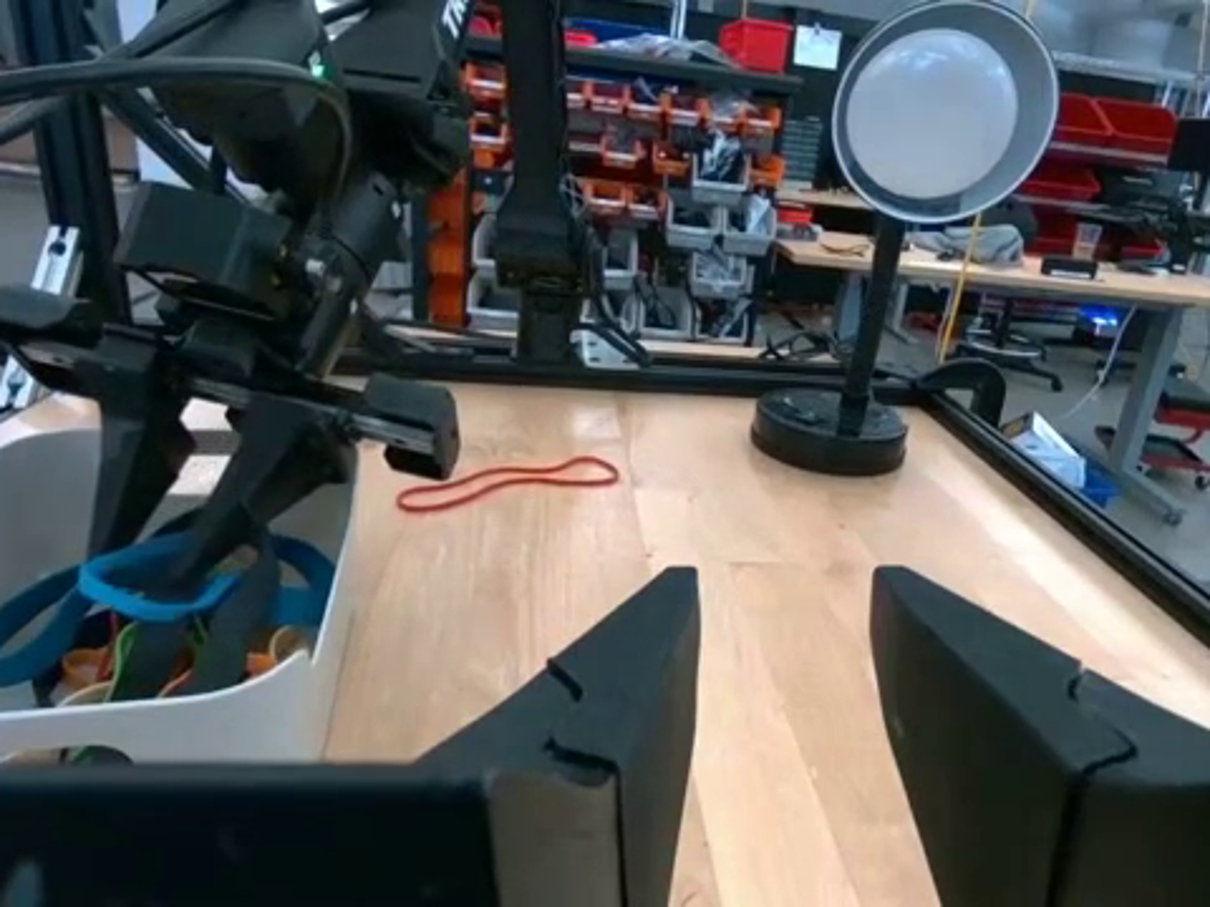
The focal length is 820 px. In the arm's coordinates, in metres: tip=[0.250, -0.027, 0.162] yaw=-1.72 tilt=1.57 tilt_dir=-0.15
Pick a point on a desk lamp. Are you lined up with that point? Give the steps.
Desk lamp: pixel (946, 86)
Spot straight below the gripper: below the image
Error right in the image ~ 0.116 m
Error up in the image ~ 0.402 m
Image right, in the arm's axes = (cos(yaw), sin(yaw)) = (cos(-1.72), sin(-1.72)) = (-0.149, -0.989)
Image up, in the arm's axes = (-sin(yaw), cos(yaw)) = (0.989, -0.149)
Move = error right * image right + error up * image up = 0.116 * (-0.149, -0.989) + 0.402 * (0.989, -0.149) = (0.380, -0.175) m
Goal = tip + move = (0.250, -0.027) + (0.380, -0.175) = (0.630, -0.202) m
Length of the move = sqrt(0.380**2 + (-0.175)**2) = 0.418 m
Lined up (within 0.02 m)? 0.418 >= 0.02, so no
